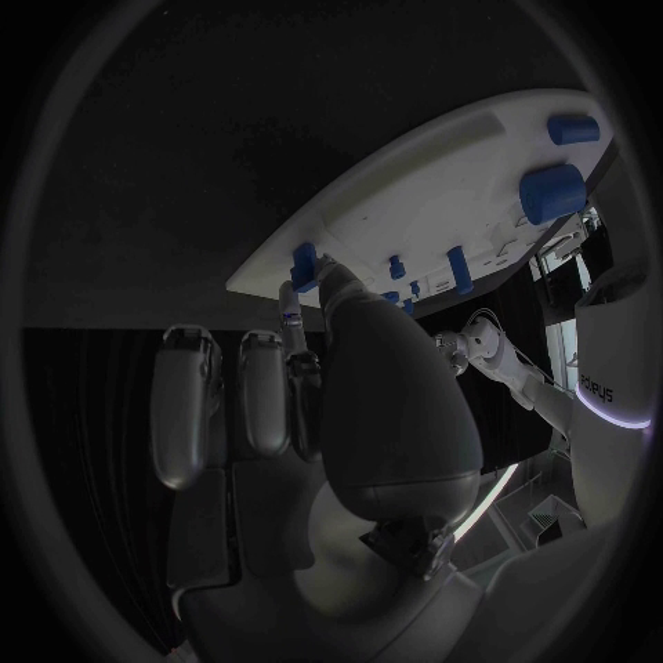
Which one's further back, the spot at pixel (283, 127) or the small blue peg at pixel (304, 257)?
The small blue peg at pixel (304, 257).
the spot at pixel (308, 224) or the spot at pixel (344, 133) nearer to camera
The spot at pixel (344, 133).
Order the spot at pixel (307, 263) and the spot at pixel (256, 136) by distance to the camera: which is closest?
The spot at pixel (256, 136).
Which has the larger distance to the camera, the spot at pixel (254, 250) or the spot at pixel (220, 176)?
The spot at pixel (254, 250).
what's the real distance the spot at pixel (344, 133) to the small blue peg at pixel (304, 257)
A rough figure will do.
71 millimetres.
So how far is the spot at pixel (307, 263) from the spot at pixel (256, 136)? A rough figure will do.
73 millimetres.
